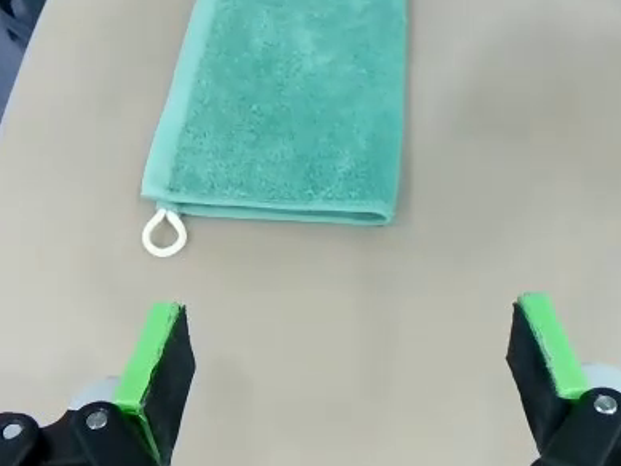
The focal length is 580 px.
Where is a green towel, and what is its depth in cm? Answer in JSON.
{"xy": [281, 120], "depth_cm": 40.5}
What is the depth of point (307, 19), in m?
0.453
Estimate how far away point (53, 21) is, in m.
0.447
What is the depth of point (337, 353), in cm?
34.0
